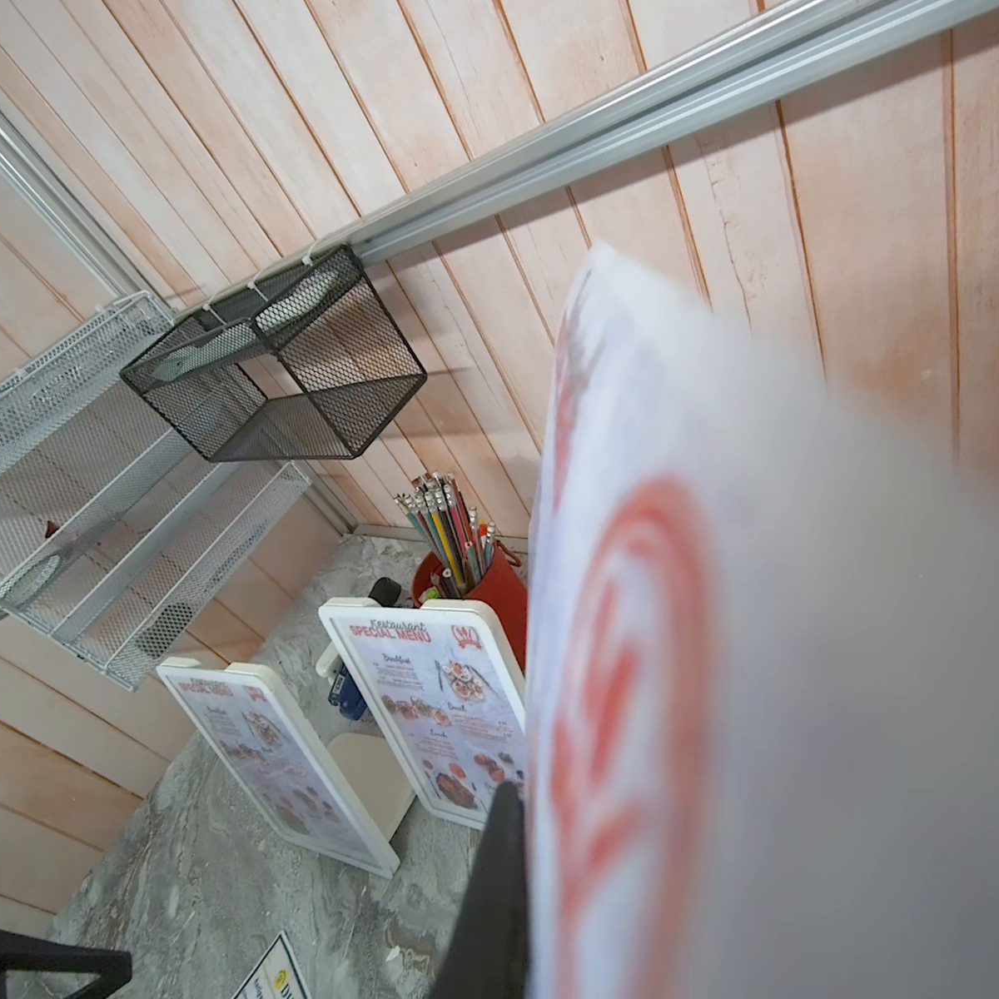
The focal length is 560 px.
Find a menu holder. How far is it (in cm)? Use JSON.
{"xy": [330, 796], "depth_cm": 45.0}
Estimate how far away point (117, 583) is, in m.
0.675
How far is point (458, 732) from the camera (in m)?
0.416
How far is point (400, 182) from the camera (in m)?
0.460
